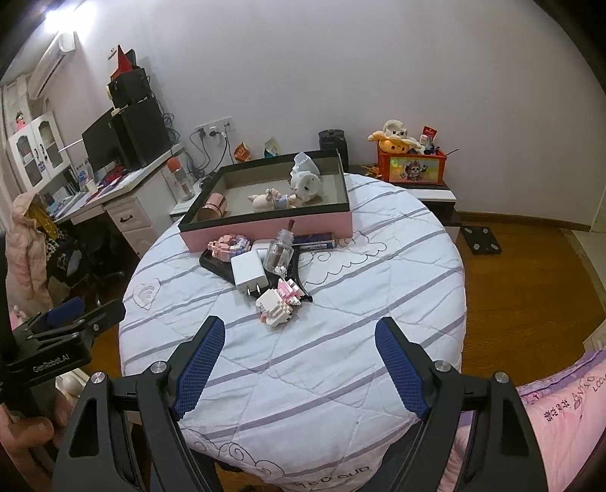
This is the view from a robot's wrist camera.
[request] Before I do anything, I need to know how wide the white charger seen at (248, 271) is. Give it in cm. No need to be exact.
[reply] 4 cm
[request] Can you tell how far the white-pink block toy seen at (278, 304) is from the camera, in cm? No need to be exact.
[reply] 25 cm
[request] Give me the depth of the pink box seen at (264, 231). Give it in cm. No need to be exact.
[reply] 35 cm
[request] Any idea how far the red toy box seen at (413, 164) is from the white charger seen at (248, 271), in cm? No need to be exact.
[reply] 99 cm
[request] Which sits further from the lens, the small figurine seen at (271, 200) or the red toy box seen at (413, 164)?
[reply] the red toy box
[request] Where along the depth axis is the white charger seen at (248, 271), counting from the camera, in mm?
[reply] 292 mm
